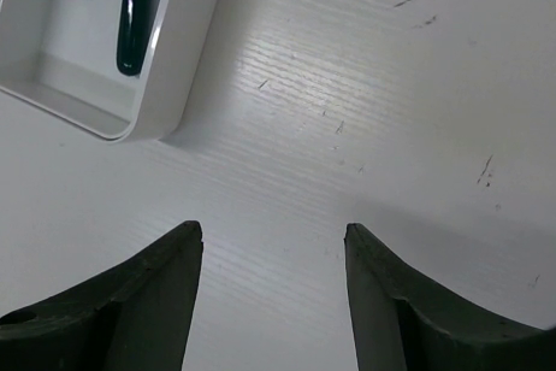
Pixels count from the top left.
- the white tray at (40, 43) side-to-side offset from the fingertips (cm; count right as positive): -15
